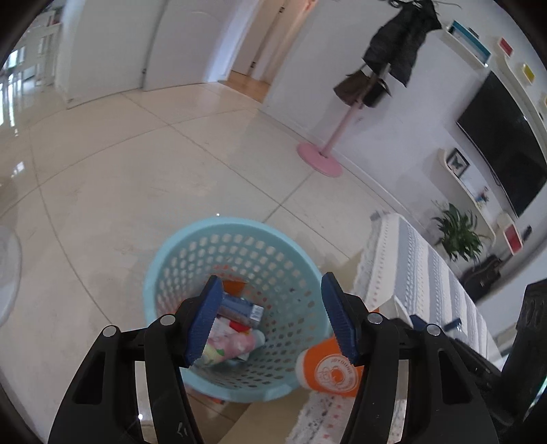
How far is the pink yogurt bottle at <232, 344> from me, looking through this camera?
33.0 centimetres.
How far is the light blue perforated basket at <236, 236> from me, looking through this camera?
35.4 centimetres.
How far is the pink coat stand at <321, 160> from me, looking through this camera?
142.1 centimetres.
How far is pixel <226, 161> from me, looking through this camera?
100.5 centimetres.
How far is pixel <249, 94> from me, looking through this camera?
194.1 centimetres.
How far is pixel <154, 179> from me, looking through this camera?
74.1 centimetres.
